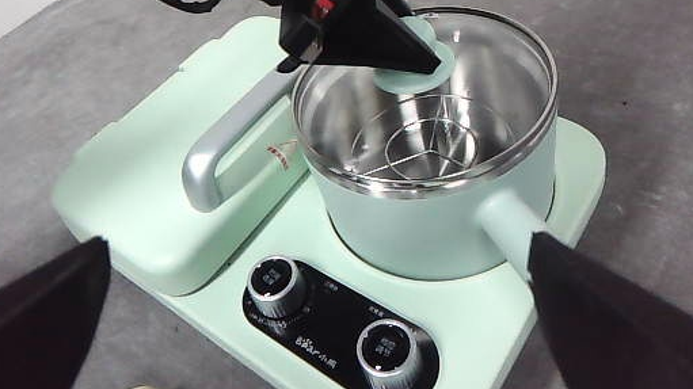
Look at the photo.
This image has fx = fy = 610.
side-to-side offset of the pot handle @ (511,224) from fingertips
a) left 0.098 m
b) right 0.098 m
b
Find: distance between gripper tips and the knob @ (275,282).
a) 0.175 m
b) 0.265 m
b
Does the TCP fall short of the pot handle @ (511,224) after 0.3 m along its heading?
a) Yes
b) No
b
